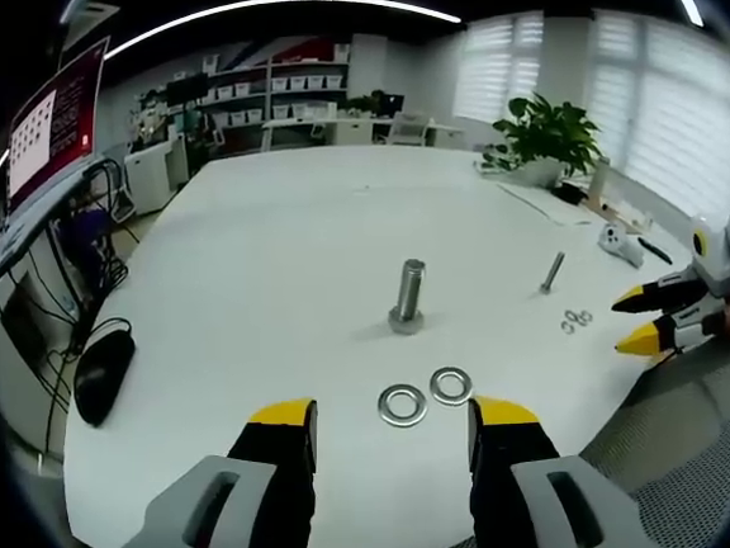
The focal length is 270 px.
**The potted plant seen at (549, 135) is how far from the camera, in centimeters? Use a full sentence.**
The z-distance from the camera to the potted plant seen at (549, 135) is 68.8 cm.

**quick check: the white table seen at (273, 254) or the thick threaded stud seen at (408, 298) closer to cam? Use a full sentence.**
Comparing the white table seen at (273, 254) and the thick threaded stud seen at (408, 298), the smaller distance from the camera belongs to the thick threaded stud.

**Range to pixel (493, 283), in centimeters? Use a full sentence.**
Along the camera's viewing axis, pixel (493, 283) is 31.1 cm out.

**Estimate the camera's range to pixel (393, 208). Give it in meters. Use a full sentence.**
The camera is separated from pixel (393, 208) by 0.487 m.

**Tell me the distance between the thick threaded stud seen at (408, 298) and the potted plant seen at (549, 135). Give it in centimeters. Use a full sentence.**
The segment joining the thick threaded stud seen at (408, 298) and the potted plant seen at (549, 135) has a length of 92.0 cm.

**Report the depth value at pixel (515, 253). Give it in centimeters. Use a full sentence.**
In camera coordinates, pixel (515, 253) has a depth of 37.8 cm.

